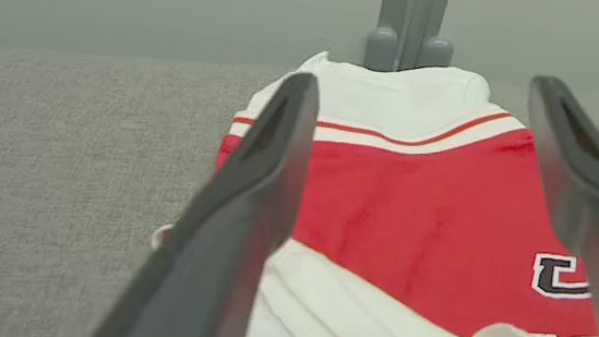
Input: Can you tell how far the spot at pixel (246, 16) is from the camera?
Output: 618 mm
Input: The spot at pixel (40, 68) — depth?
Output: 317 mm
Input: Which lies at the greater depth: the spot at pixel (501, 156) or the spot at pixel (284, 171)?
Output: The spot at pixel (501, 156)
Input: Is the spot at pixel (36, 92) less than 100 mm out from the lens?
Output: Nope
